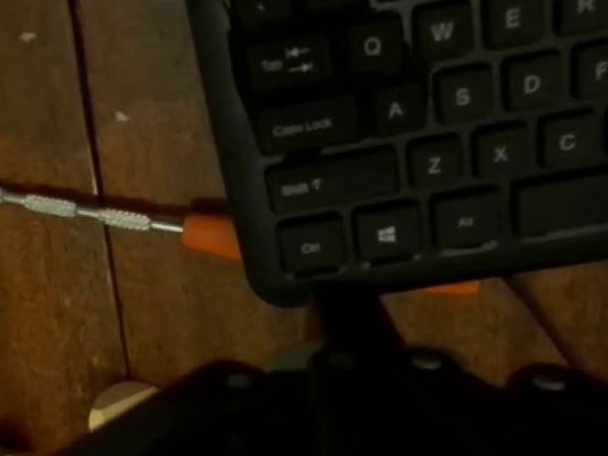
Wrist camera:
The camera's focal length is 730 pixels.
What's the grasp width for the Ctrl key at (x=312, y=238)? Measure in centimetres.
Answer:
2.0
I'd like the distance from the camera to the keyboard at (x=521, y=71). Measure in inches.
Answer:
8.1
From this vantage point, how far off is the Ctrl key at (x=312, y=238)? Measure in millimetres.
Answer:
231
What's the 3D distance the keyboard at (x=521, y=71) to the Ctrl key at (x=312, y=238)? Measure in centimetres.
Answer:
7.6
